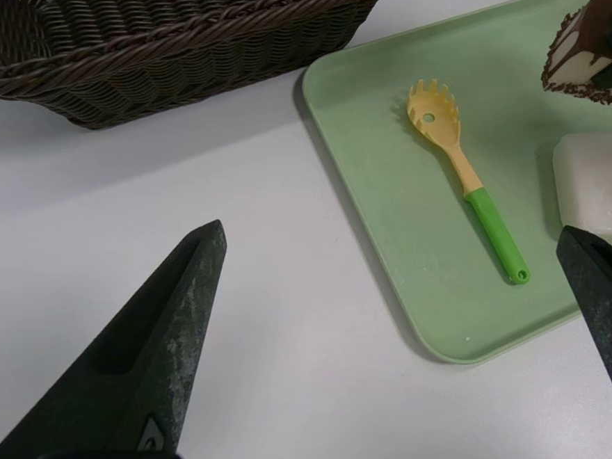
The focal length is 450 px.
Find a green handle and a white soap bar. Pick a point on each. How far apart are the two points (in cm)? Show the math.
Green handle: pixel (478, 198), depth ≈ 32.8 cm
White soap bar: pixel (604, 200), depth ≈ 31.7 cm
Difference across the image ≈ 8.8 cm
Depth difference = 32.8 − 31.7 = 1.1 cm
Straight-line distance = √(difference across the image² + depth difference²) = √(8.8² + 1.1²) = 8.9 cm
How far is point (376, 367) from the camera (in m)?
0.299
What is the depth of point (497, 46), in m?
0.393
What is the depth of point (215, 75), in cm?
32.9
